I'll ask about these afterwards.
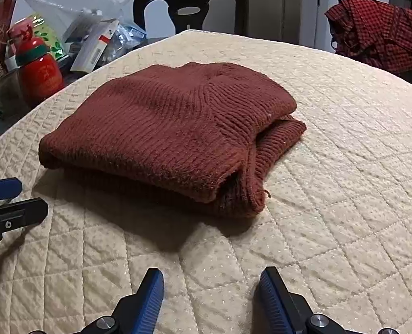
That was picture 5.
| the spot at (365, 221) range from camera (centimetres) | 13.2 |
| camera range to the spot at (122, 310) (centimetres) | 7.6 |
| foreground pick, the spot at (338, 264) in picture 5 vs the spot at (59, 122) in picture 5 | spot at (338, 264) in picture 5 |
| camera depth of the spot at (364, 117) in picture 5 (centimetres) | 22.7 |
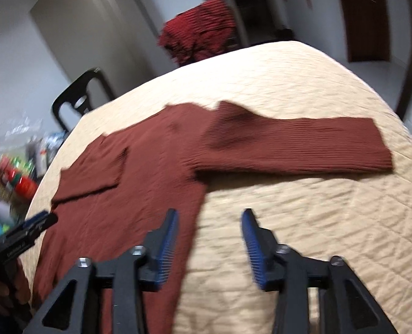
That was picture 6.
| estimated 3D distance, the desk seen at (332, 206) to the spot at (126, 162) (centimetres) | 24.5 |
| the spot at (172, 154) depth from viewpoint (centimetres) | 21.1 |
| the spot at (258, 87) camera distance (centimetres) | 25.7 |
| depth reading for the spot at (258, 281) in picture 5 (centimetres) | 11.0 |
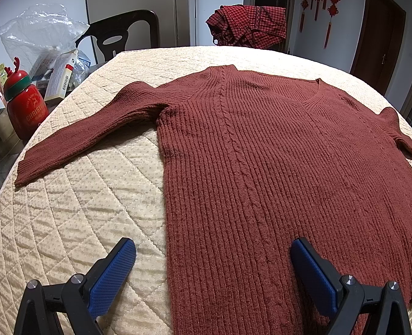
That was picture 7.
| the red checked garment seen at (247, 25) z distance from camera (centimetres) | 76.3 |
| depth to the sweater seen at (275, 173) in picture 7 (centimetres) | 12.9 |
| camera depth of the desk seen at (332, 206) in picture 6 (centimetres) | 11.3 |
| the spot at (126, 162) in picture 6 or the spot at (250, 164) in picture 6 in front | spot at (250, 164) in picture 6 |
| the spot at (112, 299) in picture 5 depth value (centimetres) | 10.4 |
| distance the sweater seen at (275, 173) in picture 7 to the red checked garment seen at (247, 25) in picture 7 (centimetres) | 100.4 |
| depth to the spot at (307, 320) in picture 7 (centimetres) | 6.3 |
